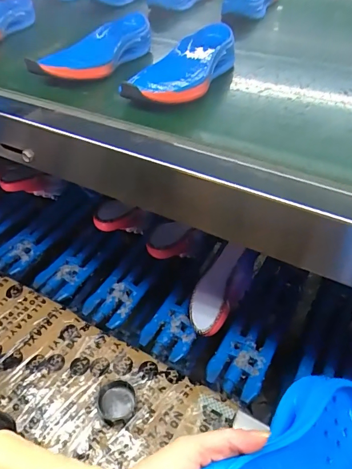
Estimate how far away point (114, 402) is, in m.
0.569
